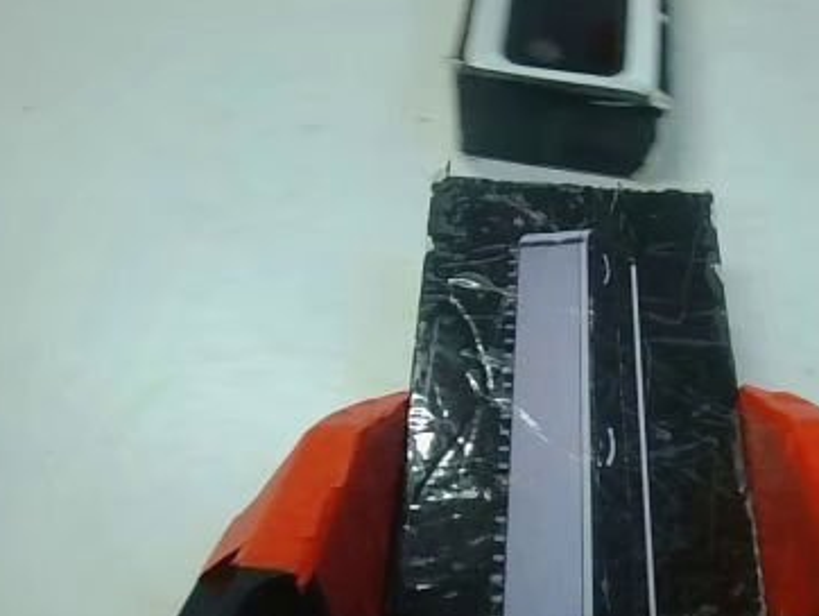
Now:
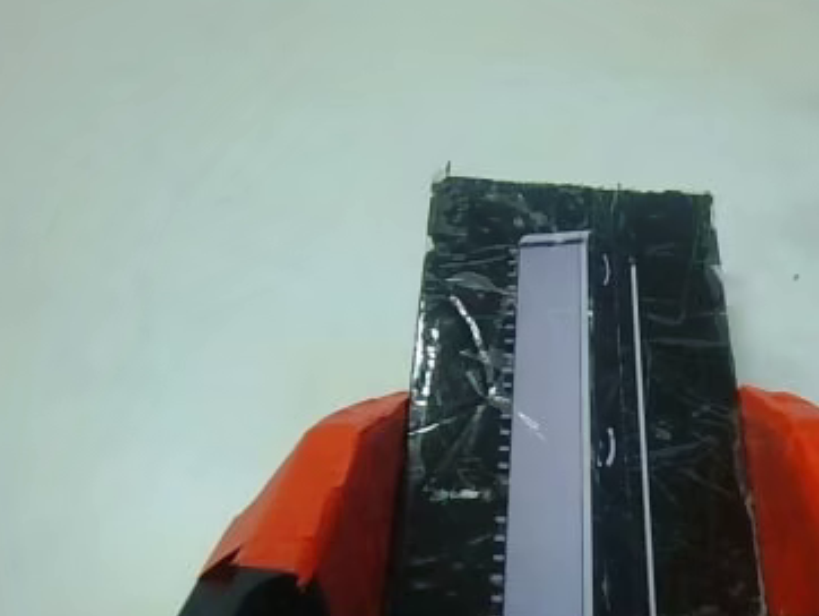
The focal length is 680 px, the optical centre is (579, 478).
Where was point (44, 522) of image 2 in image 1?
[61, 90]
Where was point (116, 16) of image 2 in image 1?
out of view
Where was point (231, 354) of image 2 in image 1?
out of view
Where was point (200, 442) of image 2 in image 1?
[196, 39]
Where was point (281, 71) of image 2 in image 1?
out of view
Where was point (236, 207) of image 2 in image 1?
out of view
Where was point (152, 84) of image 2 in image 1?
out of view
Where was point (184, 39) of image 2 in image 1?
out of view
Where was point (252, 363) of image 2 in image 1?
out of view
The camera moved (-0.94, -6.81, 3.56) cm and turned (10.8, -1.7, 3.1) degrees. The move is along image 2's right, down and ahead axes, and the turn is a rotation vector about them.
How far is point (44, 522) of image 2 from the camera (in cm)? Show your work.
Same point in image 1: (61, 90)
Lens distortion: too large to triangulate
Estimated depth ≈ 15.5 cm
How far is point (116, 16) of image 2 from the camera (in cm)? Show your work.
Same point in image 1: out of view, so can't triangulate
Estimated depth ≈ 31.6 cm
